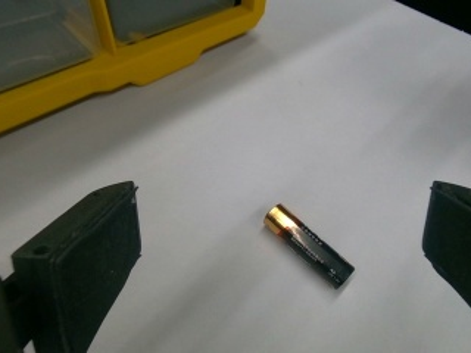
depth from camera for the battery near <283, 224>
Use cm. Roughly is fine. Write numbers in words.
sixteen centimetres
How long is the battery near <283, 224>, as best you can tell (cm)? Roughly is fine. Write numbers in words.
five centimetres
